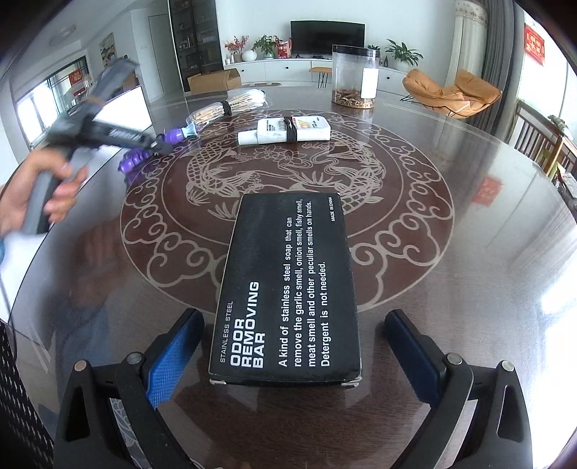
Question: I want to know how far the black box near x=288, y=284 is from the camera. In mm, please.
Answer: 102 mm

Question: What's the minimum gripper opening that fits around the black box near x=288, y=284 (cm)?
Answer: 6.3 cm

